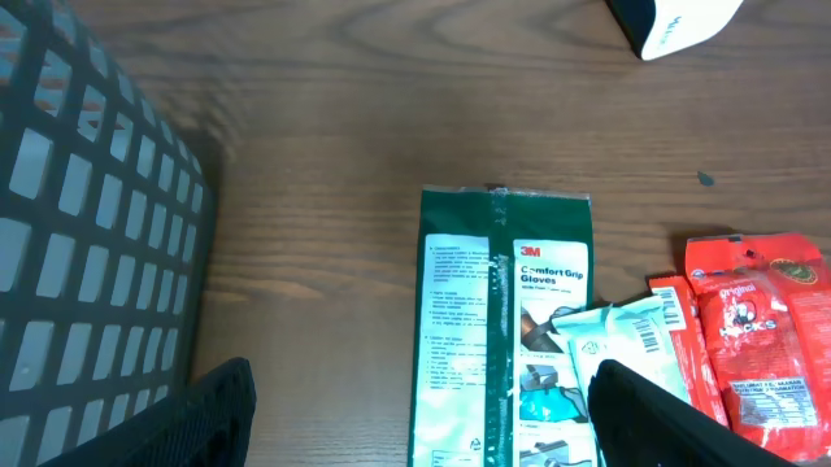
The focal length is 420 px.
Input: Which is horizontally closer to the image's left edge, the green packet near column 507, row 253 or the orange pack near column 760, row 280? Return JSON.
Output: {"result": "the green packet"}
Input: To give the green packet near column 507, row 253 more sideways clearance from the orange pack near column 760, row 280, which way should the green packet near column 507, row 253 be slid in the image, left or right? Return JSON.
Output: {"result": "left"}
